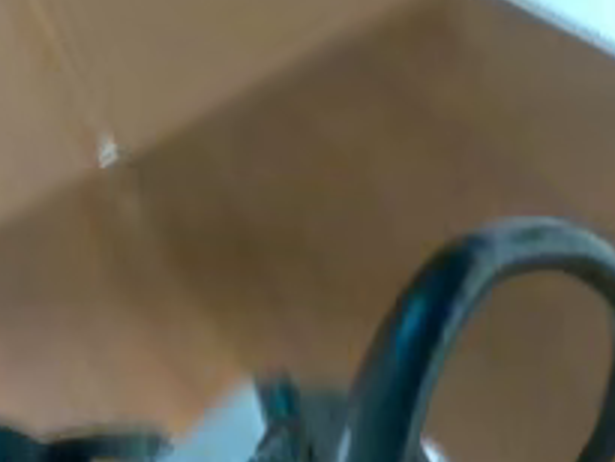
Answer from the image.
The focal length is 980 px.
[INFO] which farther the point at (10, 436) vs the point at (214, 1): the point at (214, 1)
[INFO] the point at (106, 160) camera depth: 95 centimetres
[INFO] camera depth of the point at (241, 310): 75 centimetres
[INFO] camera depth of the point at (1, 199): 92 centimetres
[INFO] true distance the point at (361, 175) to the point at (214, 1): 23 centimetres
